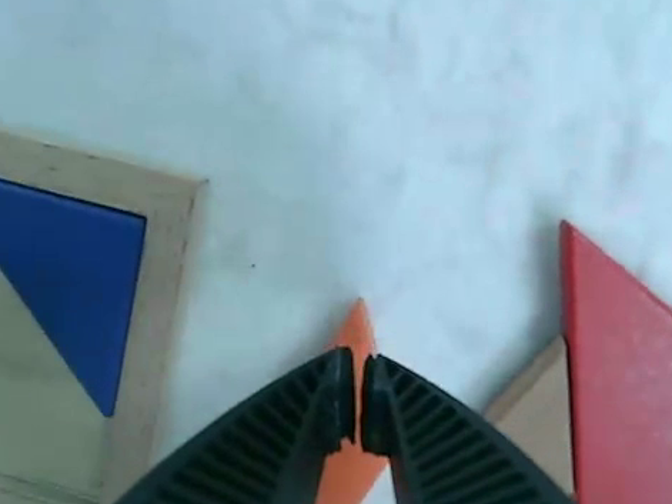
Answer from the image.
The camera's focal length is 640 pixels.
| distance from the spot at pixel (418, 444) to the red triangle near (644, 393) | 5.7 centimetres |
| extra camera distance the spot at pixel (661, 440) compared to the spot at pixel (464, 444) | 3.2 centimetres |
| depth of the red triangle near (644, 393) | 12.7 centimetres |
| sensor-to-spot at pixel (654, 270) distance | 12.6 centimetres |
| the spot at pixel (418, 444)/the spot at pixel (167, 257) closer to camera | the spot at pixel (418, 444) |
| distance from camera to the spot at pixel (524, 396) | 13.0 centimetres |
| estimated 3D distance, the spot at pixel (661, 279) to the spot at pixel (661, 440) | 3.4 centimetres |
